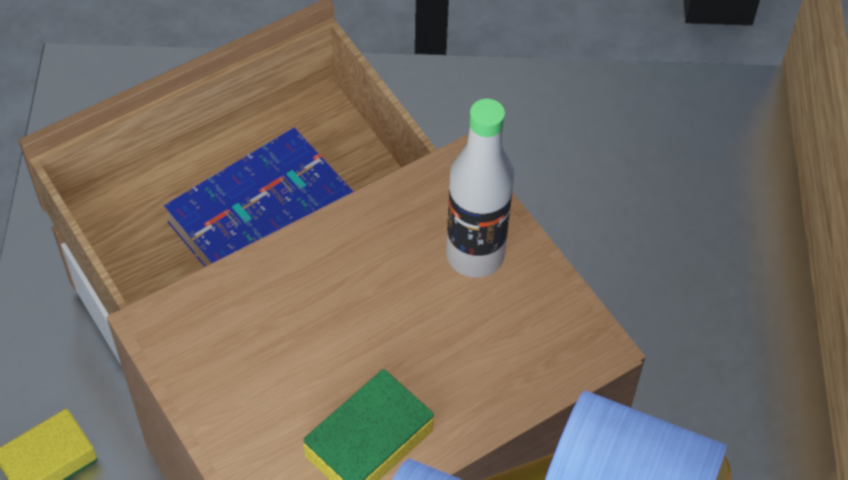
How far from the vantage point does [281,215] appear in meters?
1.710

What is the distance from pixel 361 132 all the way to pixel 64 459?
503 mm

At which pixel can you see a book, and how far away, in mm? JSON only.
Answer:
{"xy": [254, 198], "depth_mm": 1722}

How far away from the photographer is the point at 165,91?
1710 mm

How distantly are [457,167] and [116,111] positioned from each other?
45.3 cm

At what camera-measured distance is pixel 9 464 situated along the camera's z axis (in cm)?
171.0

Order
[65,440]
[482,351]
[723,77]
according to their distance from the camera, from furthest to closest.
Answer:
1. [723,77]
2. [65,440]
3. [482,351]

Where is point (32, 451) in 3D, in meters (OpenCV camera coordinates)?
(-0.435, 0.235, 1.719)

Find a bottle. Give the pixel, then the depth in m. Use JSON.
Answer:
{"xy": [480, 196], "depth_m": 1.431}

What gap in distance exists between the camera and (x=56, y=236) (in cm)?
175.7

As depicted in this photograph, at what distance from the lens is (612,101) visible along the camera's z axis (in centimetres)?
204.7

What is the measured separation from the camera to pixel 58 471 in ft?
5.623

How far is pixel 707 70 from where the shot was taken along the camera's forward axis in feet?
6.820

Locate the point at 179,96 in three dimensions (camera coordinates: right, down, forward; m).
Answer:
(-0.272, -0.159, 1.717)

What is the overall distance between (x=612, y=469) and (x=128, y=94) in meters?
0.789

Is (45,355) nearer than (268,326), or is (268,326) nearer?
(268,326)

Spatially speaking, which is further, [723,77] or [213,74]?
[723,77]

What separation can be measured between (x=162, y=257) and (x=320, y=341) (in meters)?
0.295

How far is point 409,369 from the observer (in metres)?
1.491
